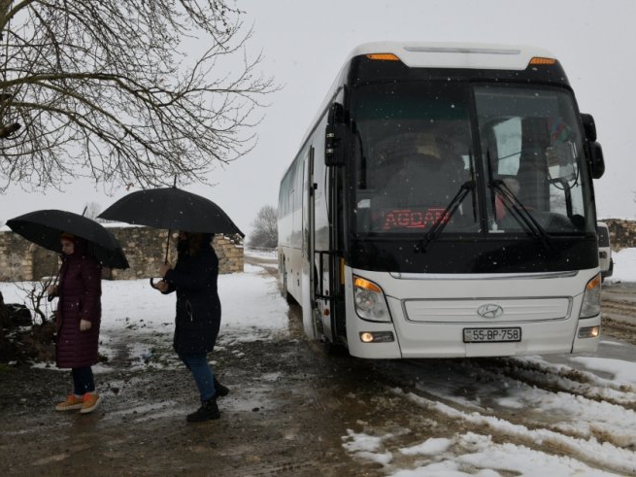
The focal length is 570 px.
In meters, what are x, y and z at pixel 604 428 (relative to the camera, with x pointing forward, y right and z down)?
(4.16, 2.09, 1.39)

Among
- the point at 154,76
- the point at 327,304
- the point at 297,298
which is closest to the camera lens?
the point at 327,304

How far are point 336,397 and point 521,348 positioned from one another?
1.74 metres

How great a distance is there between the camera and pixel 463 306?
15.9 ft

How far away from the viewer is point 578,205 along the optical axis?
514 centimetres

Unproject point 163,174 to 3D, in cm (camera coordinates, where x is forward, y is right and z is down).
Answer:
(858, -235, -98)

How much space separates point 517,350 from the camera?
4.89m

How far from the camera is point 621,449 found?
3783 millimetres

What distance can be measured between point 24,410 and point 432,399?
3774mm

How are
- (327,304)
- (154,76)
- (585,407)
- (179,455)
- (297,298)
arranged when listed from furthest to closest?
(297,298) > (154,76) > (327,304) > (585,407) > (179,455)

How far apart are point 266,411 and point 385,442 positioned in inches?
51.3

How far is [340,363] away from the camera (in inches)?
270

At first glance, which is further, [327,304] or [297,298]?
[297,298]

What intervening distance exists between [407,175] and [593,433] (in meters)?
2.49

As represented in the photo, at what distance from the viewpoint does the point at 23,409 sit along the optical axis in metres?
5.26

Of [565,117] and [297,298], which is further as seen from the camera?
[297,298]

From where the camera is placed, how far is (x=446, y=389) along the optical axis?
5496 mm

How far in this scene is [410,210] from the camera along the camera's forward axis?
5019mm

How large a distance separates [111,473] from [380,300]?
8.02 feet

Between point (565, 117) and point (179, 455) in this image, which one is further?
point (565, 117)

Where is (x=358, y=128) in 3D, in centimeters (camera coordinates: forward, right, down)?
(516, 37, -100)

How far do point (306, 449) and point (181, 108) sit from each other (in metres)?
5.56

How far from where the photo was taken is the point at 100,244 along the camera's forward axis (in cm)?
477
